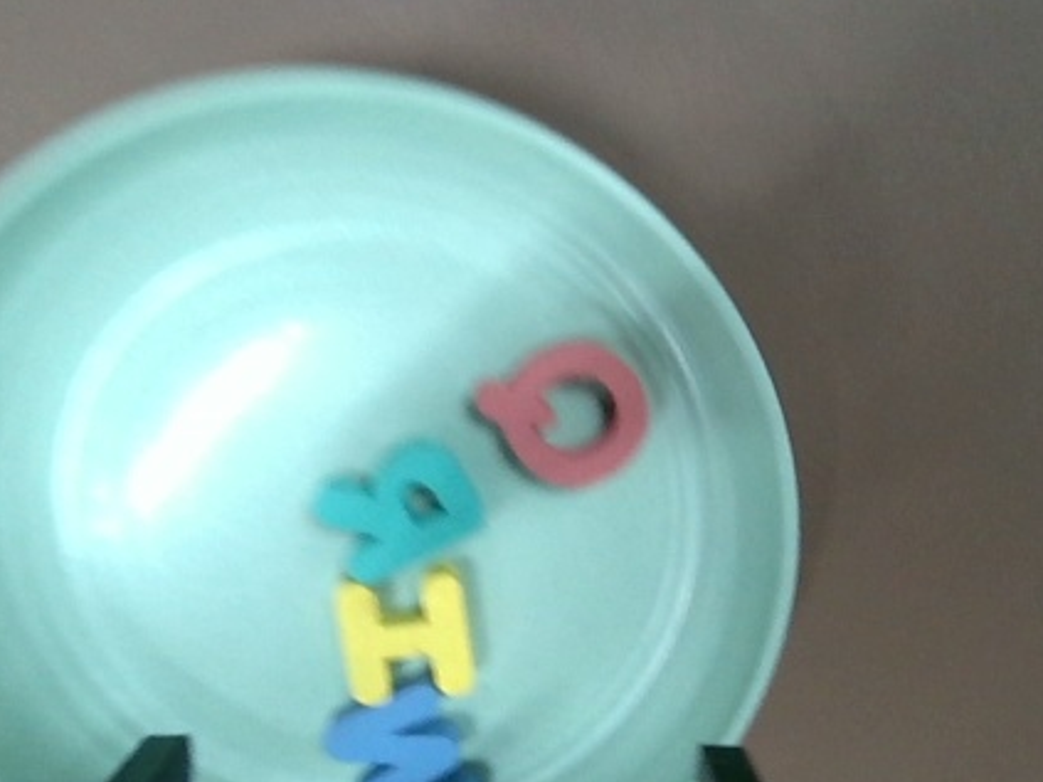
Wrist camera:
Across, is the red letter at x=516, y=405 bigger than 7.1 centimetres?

no

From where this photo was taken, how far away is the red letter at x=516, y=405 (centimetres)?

about 21.2 centimetres

